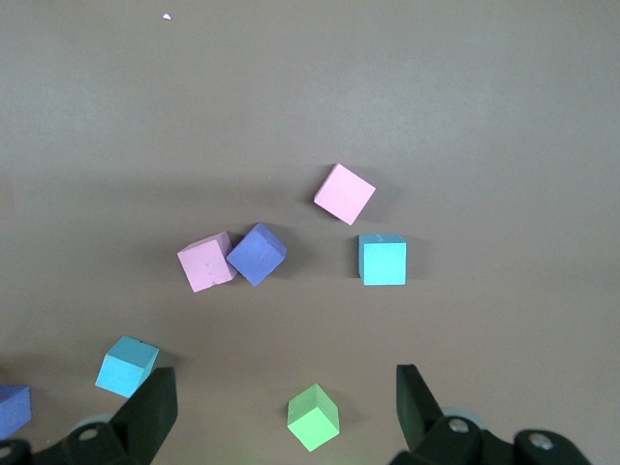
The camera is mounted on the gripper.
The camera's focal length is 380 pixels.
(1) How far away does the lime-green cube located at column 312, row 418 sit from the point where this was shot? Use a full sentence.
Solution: The camera sees the lime-green cube located at column 312, row 418 at a depth of 22.7 inches.
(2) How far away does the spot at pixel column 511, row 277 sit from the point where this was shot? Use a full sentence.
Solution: The camera sees the spot at pixel column 511, row 277 at a depth of 22.8 inches.
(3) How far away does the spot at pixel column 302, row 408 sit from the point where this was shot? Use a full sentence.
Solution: The camera sees the spot at pixel column 302, row 408 at a depth of 23.4 inches.
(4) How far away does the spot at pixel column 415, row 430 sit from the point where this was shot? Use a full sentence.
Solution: The camera sees the spot at pixel column 415, row 430 at a depth of 4.9 inches.
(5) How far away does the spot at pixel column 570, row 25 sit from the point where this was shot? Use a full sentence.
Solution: The camera sees the spot at pixel column 570, row 25 at a depth of 19.7 inches.
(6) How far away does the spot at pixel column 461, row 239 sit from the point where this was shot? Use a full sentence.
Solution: The camera sees the spot at pixel column 461, row 239 at a depth of 22.4 inches.
